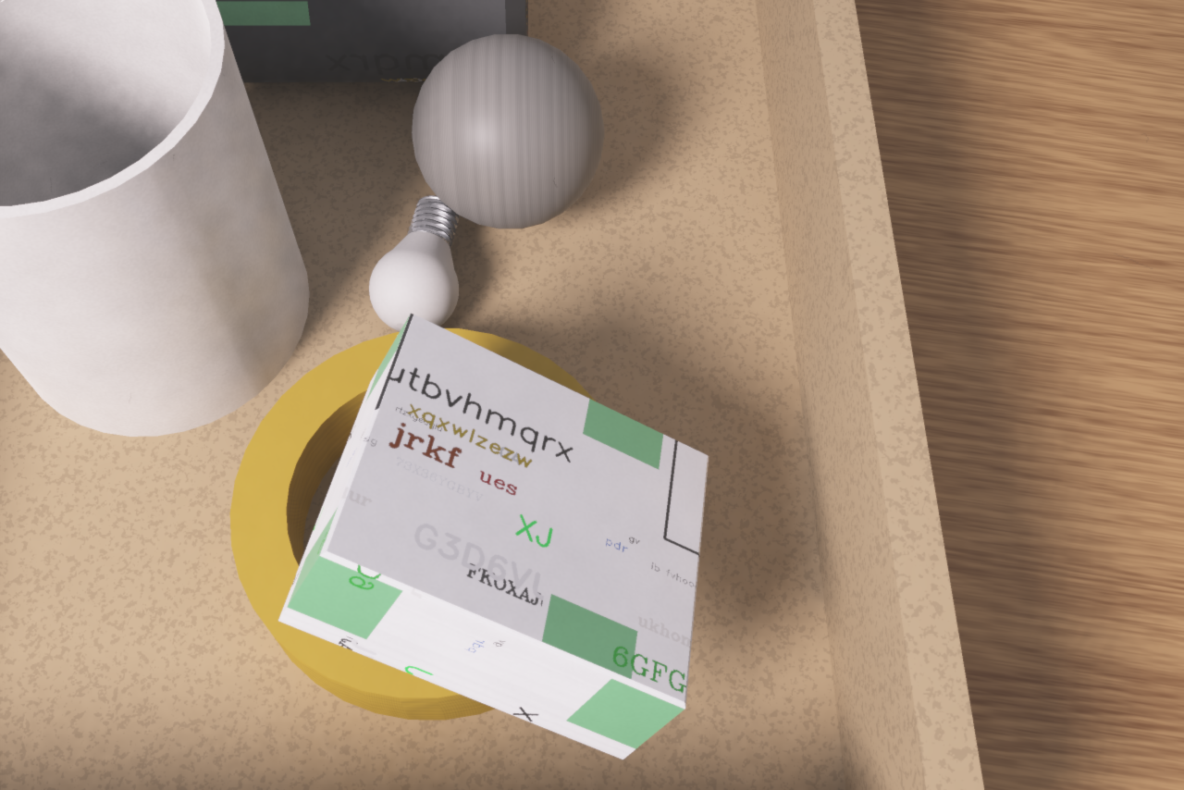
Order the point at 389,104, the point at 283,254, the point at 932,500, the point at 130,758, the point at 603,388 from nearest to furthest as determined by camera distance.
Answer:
the point at 932,500
the point at 130,758
the point at 283,254
the point at 603,388
the point at 389,104

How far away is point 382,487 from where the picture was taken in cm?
25.4

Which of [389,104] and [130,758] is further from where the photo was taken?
[389,104]

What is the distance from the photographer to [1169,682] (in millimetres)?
334

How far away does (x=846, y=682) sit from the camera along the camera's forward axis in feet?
1.029

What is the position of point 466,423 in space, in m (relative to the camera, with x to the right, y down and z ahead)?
(-0.028, 0.006, 0.276)

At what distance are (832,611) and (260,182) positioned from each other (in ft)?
0.618

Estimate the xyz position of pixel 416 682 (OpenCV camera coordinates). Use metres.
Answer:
(-0.043, 0.071, 0.303)

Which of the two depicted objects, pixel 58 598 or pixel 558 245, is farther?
pixel 558 245

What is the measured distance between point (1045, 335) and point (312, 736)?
24.8cm

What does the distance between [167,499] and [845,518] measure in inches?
7.42

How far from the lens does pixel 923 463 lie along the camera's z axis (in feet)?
0.918

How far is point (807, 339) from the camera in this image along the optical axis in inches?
14.05

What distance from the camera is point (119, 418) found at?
347 mm

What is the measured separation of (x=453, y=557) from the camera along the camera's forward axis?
25.2 cm

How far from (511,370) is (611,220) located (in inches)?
4.62

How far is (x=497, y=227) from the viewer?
364 mm
